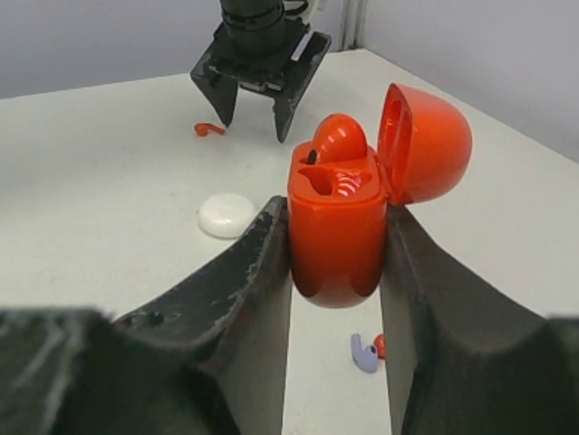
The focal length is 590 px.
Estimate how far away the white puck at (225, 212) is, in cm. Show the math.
Physical size ≈ 4.4 cm
Opposite edges: (210, 234), (240, 194)
Apparent size = √((240 - 210)² + (234 - 194)²) = 50 px
Depth = focal length × physical size / apparent size = 590 × 4.4 / 50 = 51.9 cm
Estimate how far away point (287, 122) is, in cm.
60.1
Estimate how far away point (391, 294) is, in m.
0.11
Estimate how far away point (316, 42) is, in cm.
61.6
